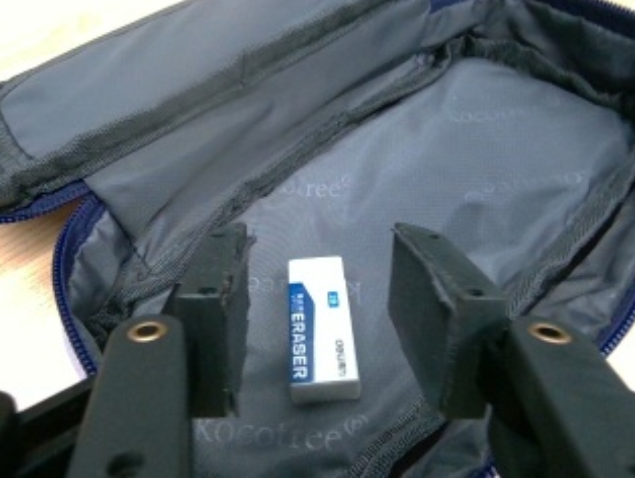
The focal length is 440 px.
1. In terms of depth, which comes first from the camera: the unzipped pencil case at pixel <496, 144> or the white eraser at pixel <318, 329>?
the white eraser
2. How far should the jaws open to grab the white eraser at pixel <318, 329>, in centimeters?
1.7 cm
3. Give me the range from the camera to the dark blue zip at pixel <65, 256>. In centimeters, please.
12.0 cm
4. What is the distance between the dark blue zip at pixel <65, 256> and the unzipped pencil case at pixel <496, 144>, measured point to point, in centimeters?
16.1 cm
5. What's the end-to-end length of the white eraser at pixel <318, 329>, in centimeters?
4.2 cm
